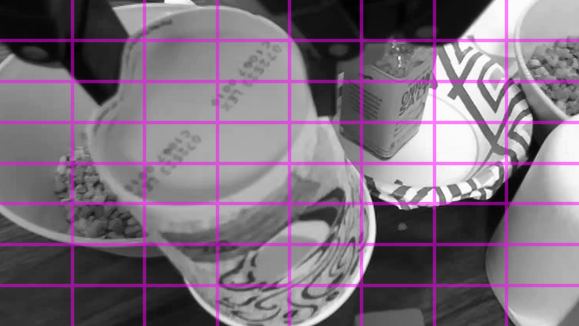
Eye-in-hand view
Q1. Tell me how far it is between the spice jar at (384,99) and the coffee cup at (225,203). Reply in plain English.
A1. Estimated: 0.206 m.

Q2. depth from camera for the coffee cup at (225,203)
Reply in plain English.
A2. 0.144 m, roughly.

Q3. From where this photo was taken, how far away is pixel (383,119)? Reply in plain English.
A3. Depth: 0.342 m.

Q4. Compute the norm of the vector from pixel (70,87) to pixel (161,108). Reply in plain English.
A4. 0.228 m

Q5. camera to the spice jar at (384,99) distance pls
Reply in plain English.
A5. That's 0.330 m.

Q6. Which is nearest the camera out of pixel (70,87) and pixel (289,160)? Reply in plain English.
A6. The nearer one is pixel (289,160).

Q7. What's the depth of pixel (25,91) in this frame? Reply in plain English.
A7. Close to 0.335 m.

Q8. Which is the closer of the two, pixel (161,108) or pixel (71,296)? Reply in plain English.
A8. Pixel (161,108) is the nearer one.

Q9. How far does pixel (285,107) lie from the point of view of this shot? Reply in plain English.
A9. 0.152 m.

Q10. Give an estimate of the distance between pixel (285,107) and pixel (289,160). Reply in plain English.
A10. Roughly 0.015 m in a straight line.

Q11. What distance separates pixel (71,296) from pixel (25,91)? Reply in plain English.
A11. 0.120 m or so.

